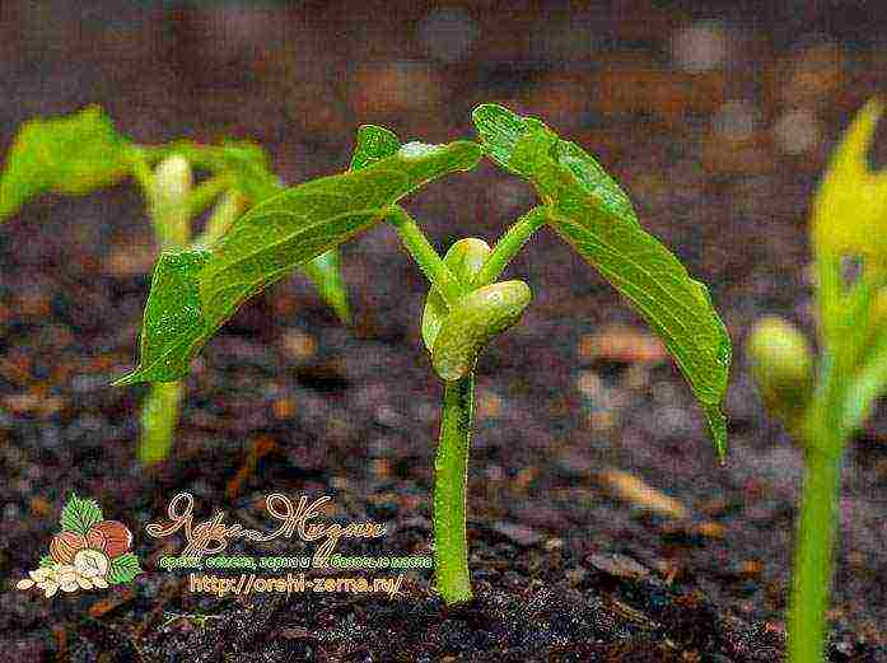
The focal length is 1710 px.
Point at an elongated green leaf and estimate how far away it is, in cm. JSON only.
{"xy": [272, 251], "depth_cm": 21.6}
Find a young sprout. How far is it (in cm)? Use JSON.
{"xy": [453, 278], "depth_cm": 22.5}
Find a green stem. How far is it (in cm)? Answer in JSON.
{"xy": [452, 493], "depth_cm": 23.5}
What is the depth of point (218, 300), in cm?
21.9
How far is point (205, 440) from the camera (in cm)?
31.9
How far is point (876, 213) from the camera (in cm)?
20.4
